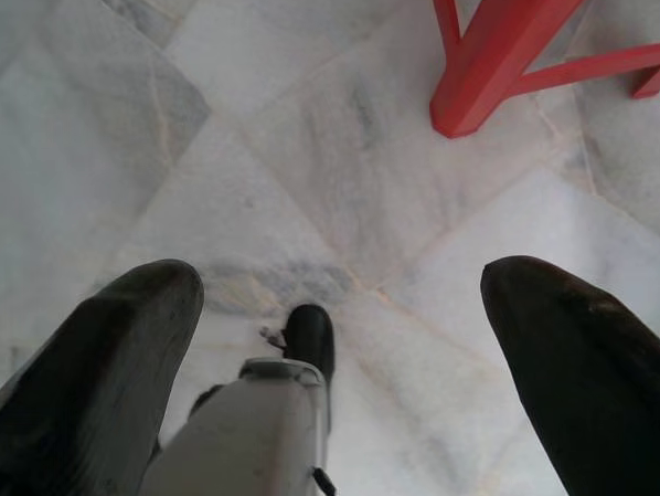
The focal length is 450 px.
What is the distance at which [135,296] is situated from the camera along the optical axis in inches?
3.03

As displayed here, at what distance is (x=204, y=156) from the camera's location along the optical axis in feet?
2.19

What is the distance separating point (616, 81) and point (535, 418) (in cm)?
74.2

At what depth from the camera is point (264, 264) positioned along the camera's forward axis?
0.65 m

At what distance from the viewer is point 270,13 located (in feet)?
2.23

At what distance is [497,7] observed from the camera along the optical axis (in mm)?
425

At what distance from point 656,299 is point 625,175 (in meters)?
0.18

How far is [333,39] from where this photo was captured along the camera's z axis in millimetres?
672

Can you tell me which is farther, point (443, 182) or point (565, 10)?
point (443, 182)

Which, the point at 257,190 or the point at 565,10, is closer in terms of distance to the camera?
the point at 565,10

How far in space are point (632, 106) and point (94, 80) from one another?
2.697 ft

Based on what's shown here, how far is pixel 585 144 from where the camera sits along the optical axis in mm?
650

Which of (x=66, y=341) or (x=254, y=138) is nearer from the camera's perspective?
(x=66, y=341)

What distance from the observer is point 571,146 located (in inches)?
25.58

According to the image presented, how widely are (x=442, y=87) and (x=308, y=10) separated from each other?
9.91 inches

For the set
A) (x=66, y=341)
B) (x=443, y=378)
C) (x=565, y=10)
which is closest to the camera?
(x=66, y=341)

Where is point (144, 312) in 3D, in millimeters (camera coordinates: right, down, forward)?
(-32, 11, 75)

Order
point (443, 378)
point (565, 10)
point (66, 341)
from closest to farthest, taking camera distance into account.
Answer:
point (66, 341) → point (565, 10) → point (443, 378)

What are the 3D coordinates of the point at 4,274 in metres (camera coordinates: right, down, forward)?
(-0.499, 0.041, 0.666)

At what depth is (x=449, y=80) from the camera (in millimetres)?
567

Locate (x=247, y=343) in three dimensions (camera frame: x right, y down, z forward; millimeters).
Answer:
(-121, 139, 644)

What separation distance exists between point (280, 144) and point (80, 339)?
624 mm

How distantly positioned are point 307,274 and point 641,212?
0.49 metres
